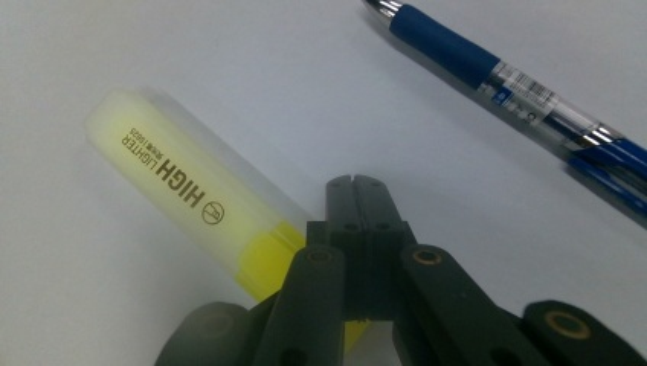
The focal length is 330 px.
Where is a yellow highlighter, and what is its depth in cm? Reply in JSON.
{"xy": [252, 240], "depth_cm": 9.1}
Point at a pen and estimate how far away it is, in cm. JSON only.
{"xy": [609, 159], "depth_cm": 10.0}
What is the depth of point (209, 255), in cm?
11.6
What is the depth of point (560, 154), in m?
0.109
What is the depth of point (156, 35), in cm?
13.9
